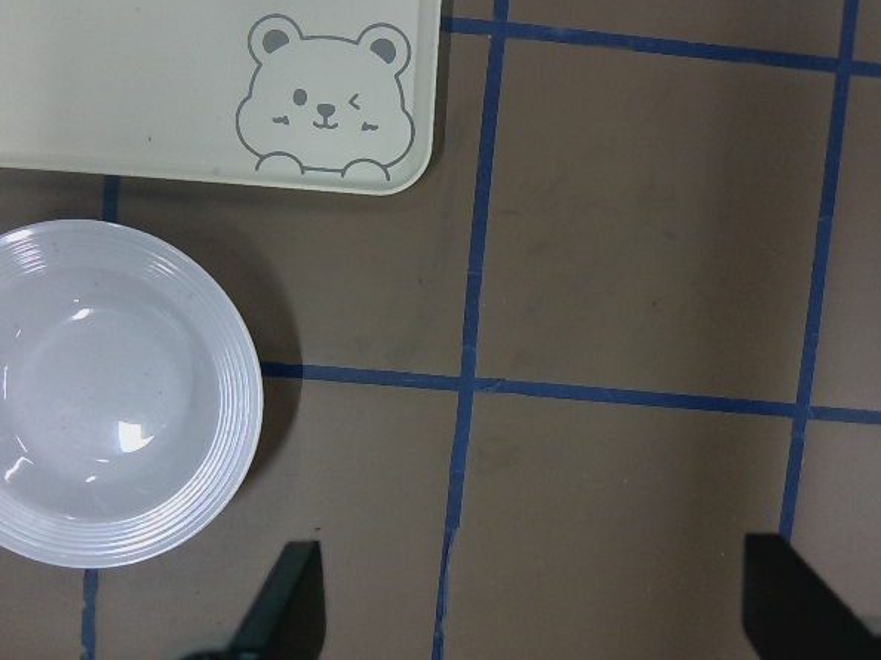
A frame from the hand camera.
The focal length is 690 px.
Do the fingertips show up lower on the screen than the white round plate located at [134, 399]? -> Yes
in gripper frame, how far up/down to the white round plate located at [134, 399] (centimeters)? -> Down by 4.0 cm
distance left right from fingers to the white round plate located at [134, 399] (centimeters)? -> Left by 24.3 cm
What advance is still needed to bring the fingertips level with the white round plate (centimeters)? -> 29.8 cm
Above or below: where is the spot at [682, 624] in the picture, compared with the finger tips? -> Below
